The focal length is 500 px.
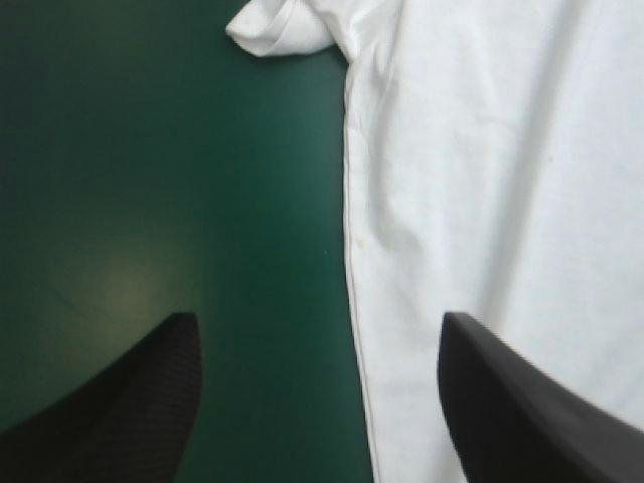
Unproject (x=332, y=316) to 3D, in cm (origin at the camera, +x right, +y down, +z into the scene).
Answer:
(0.8, 5.7, 28.6)

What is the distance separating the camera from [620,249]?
0.918 ft

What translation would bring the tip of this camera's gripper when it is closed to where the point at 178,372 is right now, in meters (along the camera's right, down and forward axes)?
(-0.030, 0.000, -0.017)

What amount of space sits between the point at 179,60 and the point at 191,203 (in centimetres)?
8.5

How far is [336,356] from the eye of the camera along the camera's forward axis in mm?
288

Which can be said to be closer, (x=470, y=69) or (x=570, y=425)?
(x=570, y=425)

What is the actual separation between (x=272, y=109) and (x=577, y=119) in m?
0.173

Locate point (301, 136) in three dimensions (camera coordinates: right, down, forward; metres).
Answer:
(-0.010, -0.047, 0.291)

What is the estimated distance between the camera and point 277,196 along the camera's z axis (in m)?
0.293

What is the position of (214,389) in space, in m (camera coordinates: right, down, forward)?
(-0.060, 0.102, 0.294)

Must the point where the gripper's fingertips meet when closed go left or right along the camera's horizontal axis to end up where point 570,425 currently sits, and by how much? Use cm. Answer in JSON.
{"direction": "right", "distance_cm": 3.5}

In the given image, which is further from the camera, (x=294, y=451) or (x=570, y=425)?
(x=294, y=451)

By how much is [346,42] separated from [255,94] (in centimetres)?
6.1

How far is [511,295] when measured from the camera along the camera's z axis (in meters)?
0.283

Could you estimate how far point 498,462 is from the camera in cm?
8.6

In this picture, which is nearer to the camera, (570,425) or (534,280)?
(570,425)

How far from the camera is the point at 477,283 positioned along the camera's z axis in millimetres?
283

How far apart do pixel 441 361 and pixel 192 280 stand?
0.205 meters

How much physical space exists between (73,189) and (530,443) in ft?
0.940

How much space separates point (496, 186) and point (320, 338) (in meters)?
0.134

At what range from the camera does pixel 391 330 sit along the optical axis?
0.279 meters

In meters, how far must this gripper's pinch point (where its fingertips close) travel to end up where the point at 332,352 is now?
0.175

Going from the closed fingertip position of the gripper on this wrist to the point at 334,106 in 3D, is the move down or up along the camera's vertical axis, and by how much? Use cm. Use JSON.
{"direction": "up", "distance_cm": 9.6}

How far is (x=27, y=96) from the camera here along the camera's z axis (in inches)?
11.75

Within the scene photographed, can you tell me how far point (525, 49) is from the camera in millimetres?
286
